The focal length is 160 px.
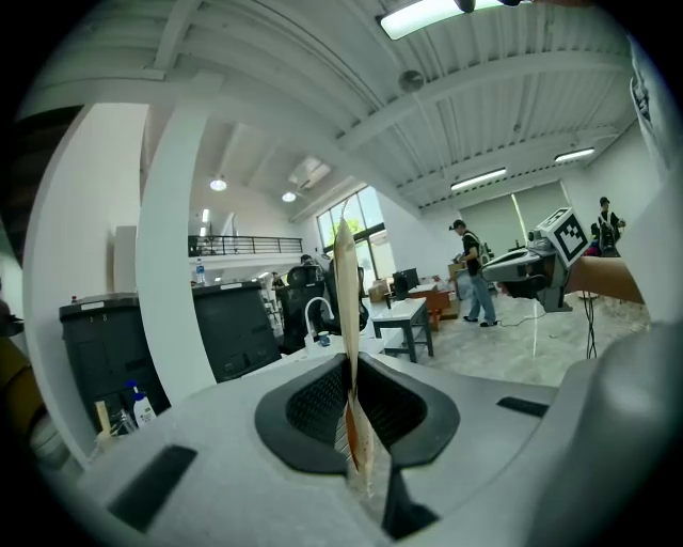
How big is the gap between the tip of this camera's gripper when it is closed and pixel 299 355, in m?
1.032

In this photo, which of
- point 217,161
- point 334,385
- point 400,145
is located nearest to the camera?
point 334,385

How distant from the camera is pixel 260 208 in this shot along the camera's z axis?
245.54 inches

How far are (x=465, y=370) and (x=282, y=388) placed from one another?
2.126 m

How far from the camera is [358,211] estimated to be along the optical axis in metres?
6.150

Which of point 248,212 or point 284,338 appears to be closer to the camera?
point 284,338

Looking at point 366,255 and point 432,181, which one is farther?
point 366,255

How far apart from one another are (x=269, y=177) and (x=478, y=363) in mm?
7567

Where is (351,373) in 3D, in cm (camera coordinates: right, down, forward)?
(0.4, 6.7, 10.0)

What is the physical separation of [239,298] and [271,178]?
6.323 metres

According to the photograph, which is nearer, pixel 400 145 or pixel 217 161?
pixel 400 145

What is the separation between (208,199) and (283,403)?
7234 mm

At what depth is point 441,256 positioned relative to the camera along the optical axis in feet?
14.704

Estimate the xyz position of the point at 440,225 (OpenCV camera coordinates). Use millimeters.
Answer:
(2864, -1487, 4399)

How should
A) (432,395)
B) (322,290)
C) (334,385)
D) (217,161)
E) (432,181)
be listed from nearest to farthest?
(432,395) < (334,385) < (322,290) < (432,181) < (217,161)

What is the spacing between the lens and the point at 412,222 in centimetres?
482.6

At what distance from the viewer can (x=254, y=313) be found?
98.4 cm

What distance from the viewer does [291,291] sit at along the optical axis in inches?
51.41

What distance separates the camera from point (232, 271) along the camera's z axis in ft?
18.359

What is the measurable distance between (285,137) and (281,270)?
20.848 feet

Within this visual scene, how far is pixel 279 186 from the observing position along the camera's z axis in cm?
592.8

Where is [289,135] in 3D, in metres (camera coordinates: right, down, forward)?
(-0.547, -1.360, 1.233)

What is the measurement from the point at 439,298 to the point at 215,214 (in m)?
7.498

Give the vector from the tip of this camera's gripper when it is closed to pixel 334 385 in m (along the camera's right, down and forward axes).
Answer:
(-0.015, 0.017, -0.019)

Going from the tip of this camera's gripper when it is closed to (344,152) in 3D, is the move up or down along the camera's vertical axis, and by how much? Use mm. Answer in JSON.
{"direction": "up", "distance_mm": 1582}

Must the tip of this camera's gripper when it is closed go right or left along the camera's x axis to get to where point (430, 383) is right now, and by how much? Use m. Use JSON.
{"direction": "right", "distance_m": 0.035}

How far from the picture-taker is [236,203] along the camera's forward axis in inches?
211.13
